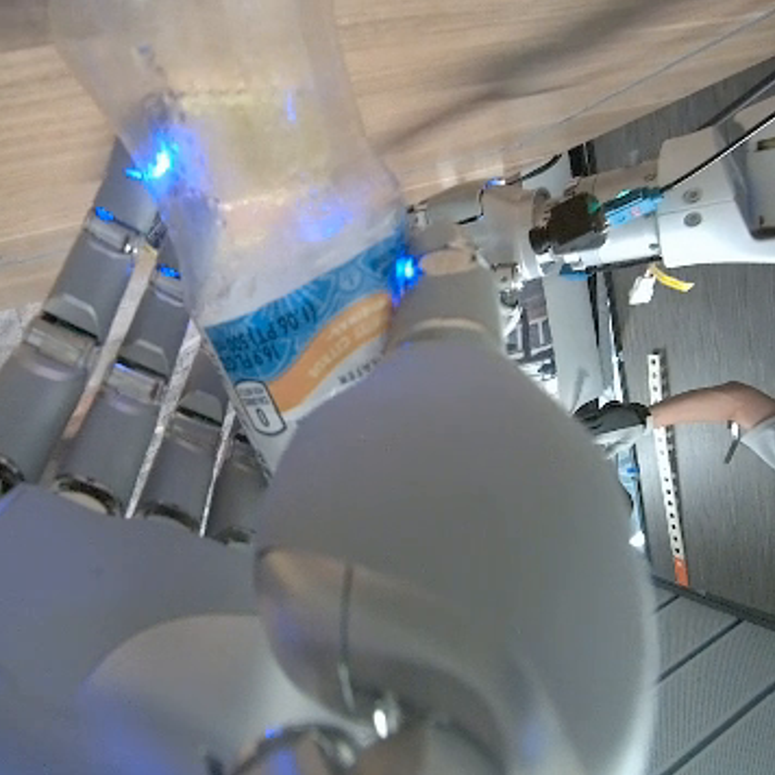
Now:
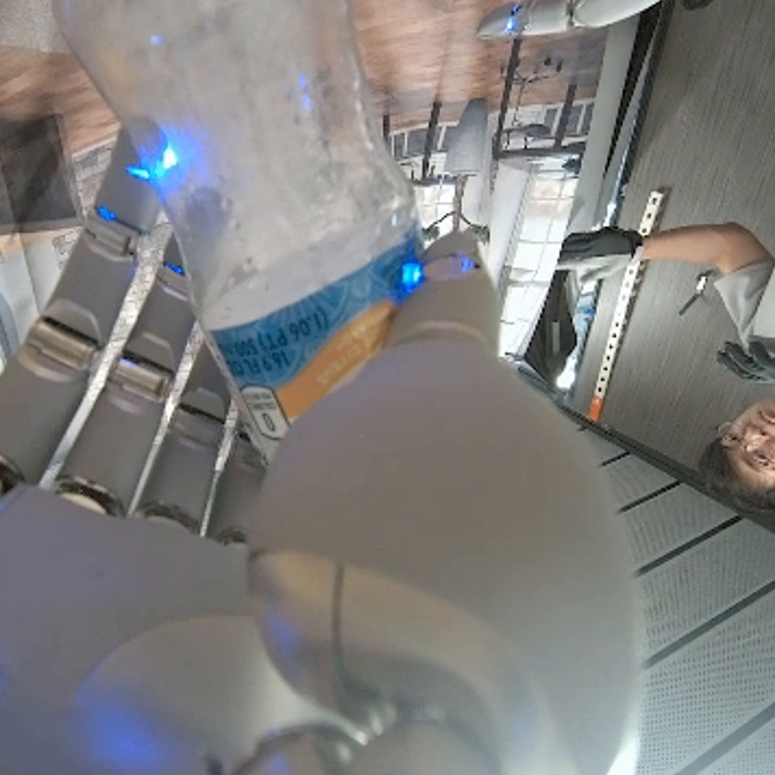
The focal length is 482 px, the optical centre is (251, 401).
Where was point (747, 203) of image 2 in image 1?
[742, 354]
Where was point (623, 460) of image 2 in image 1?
[739, 627]
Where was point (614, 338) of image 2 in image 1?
[670, 494]
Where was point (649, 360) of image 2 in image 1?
[716, 511]
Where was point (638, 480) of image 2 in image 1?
[766, 653]
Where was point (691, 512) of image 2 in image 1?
out of view
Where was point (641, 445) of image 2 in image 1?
[750, 609]
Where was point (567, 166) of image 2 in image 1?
[542, 370]
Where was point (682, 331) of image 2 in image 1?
[738, 479]
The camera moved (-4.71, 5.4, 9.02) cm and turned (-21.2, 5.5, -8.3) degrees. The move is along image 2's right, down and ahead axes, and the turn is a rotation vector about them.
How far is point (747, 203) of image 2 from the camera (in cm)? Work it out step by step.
Match in image 1: (742, 354)
Lens distortion: small, but non-square pixels can throw off triangulation
Depth ≈ 146.5 cm
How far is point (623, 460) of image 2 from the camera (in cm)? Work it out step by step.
Match in image 1: (739, 627)
Lens distortion: small, but non-square pixels can throw off triangulation
Depth ≈ 195.8 cm
